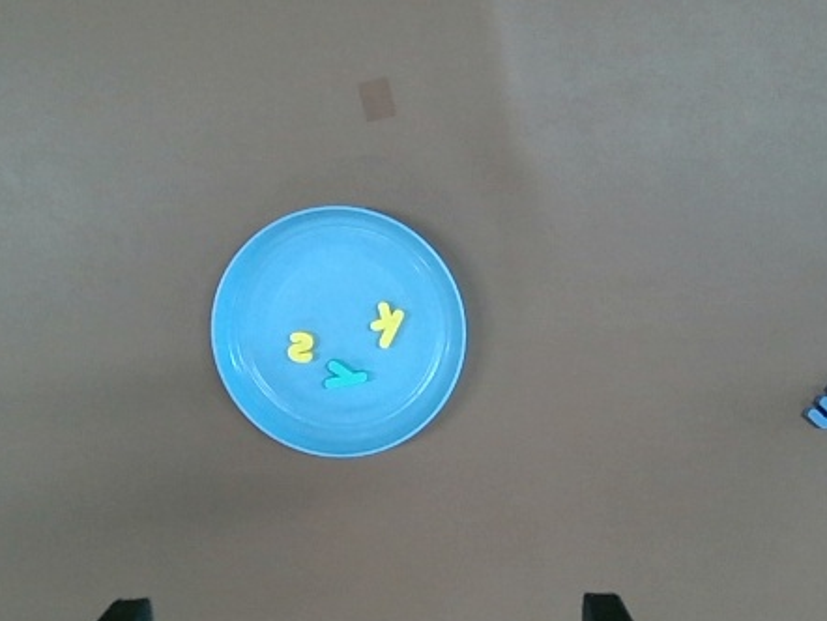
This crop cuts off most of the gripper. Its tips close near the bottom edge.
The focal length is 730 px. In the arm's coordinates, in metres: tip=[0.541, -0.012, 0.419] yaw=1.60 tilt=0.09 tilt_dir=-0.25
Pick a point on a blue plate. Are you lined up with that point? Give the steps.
Blue plate: at (339, 317)
Going straight down, the gripper lands at: (417, 322)
Gap right in the picture ≈ -0.062 m
Gap up in the picture ≈ 0.005 m
Picture right, in the arm's axes = (cos(yaw), sin(yaw)) = (cos(1.60), sin(1.60)) = (-0.029, 1.000)
Picture up, in the arm's axes = (-sin(yaw), cos(yaw)) = (-1.000, -0.029)
Move = gap right * picture right + gap up * picture up = -0.062 * (-0.029, 1.000) + 0.005 * (-1.000, -0.029) = (-0.003, -0.062) m
New position = tip + move = (0.541, -0.012) + (-0.003, -0.062) = (0.538, -0.074) m
Length of the move = sqrt((-0.003)^2 + (-0.062)^2) = 0.062 m
Lined up (within 0.02 m)? 0.062 >= 0.02, so no
